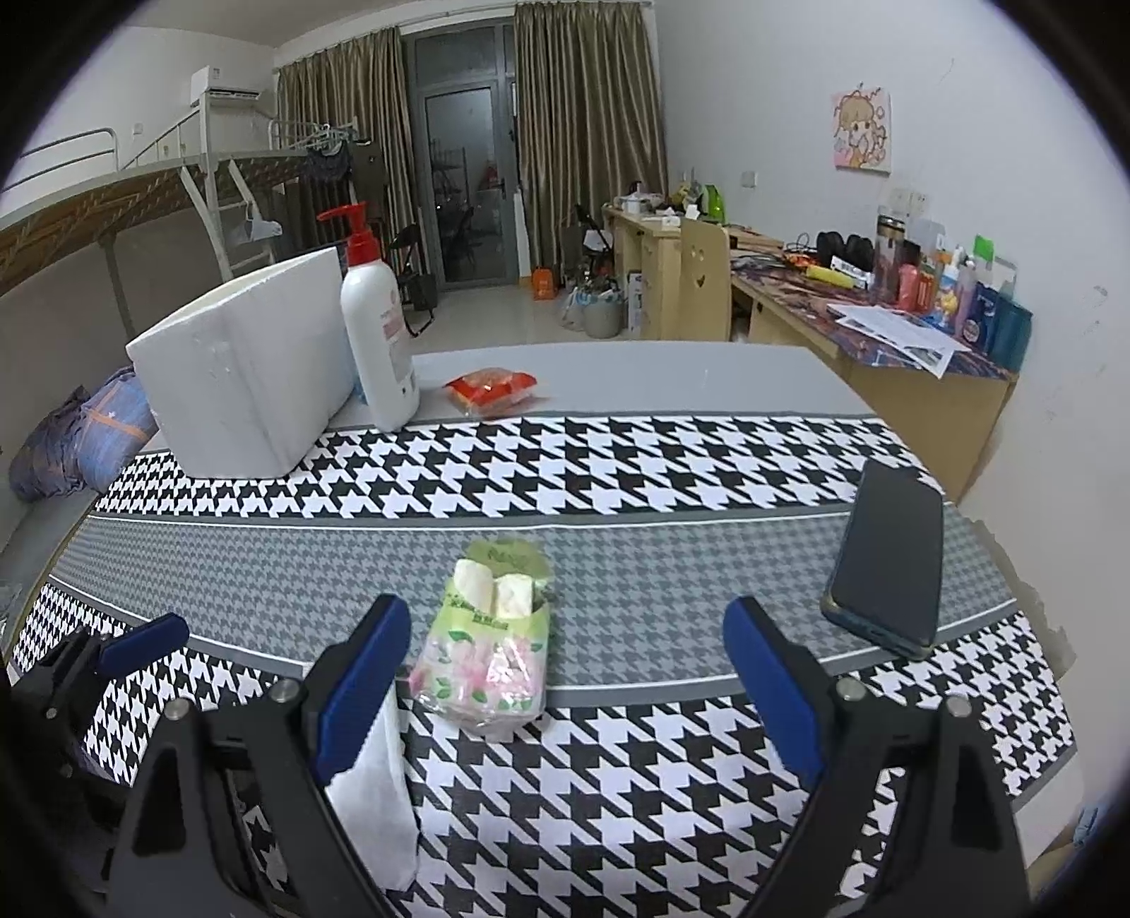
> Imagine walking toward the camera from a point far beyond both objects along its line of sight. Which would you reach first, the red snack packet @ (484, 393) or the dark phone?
the red snack packet
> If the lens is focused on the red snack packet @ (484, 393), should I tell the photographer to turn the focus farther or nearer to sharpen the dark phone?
nearer
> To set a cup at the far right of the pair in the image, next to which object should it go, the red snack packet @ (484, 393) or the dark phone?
the dark phone
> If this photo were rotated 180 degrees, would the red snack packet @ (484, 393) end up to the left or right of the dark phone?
right
